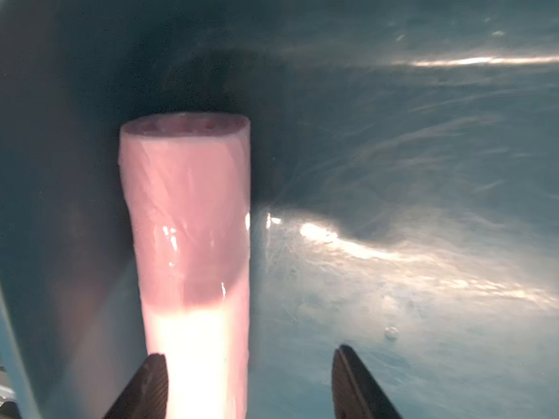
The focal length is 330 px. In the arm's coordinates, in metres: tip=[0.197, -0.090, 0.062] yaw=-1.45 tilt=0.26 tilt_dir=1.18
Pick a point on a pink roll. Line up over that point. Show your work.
Pink roll: pixel (183, 153)
Going straight down, the gripper lands at: (270, 250)
Offset right in the picture: about -0.019 m
Offset up in the picture: about 0.052 m
Picture right, in the arm's axes = (cos(yaw), sin(yaw)) = (cos(-1.45), sin(-1.45)) = (0.121, -0.993)
Picture up, in the arm's axes = (-sin(yaw), cos(yaw)) = (0.993, 0.121)
Move = offset right * picture right + offset up * picture up = -0.019 * (0.121, -0.993) + 0.052 * (0.993, 0.121) = (0.049, 0.025) m
New position = tip + move = (0.197, -0.090) + (0.049, 0.025) = (0.246, -0.065) m
Length of the move = sqrt(0.049^2 + 0.025^2) = 0.055 m
Already lined up (within 0.02 m)? 0.055 >= 0.02, so no
